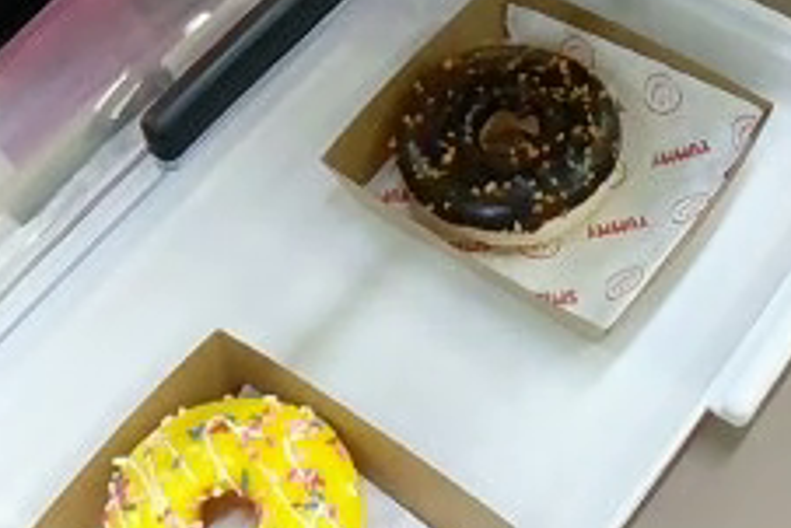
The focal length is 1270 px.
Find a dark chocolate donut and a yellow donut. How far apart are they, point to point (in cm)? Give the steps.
Dark chocolate donut: pixel (505, 131), depth ≈ 52.4 cm
Yellow donut: pixel (264, 452), depth ≈ 44.5 cm
Gap across the image ≈ 15.1 cm
Depth gap = 52.4 - 44.5 = 7.9 cm
Total distance = sqrt(gap across the image^2 + depth gap^2) = sqrt(15.1^2 + 7.9^2) = 17.0 cm
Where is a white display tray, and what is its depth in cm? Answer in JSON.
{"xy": [554, 424], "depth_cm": 47.2}
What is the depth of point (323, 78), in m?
0.571
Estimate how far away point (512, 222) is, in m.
0.500
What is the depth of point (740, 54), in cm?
54.3
